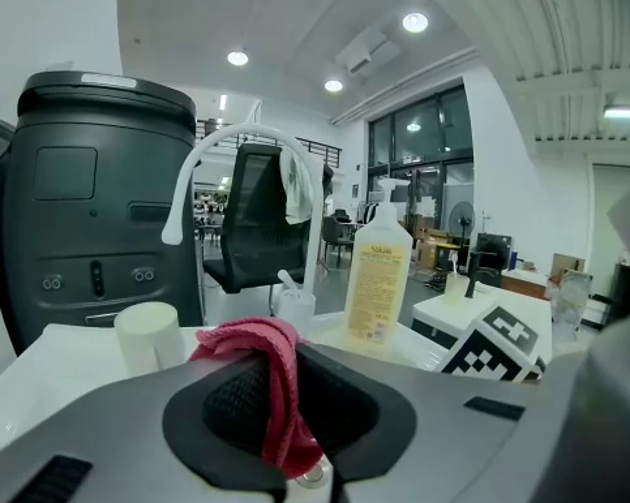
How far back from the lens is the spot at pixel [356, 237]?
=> Roughly 0.342 m
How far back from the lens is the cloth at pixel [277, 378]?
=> Roughly 0.089 m
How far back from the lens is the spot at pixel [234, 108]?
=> Roughly 4.612 m
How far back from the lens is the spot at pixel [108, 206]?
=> Roughly 0.300 m
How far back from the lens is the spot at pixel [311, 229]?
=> Roughly 0.289 m
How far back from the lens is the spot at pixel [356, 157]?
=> Roughly 6.529 m
